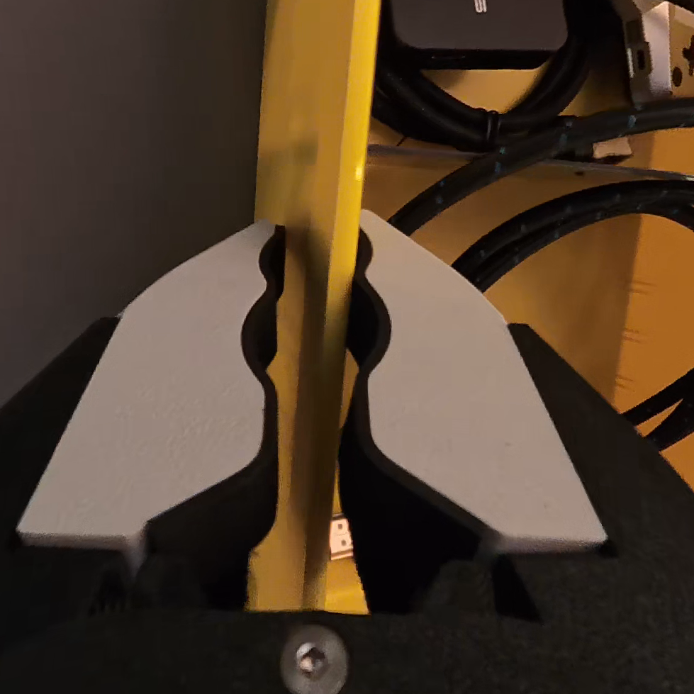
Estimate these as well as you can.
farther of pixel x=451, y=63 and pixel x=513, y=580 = pixel x=451, y=63
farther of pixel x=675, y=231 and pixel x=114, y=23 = pixel x=675, y=231
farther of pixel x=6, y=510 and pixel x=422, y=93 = pixel x=422, y=93
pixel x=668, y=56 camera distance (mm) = 204
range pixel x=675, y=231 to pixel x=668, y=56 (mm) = 77
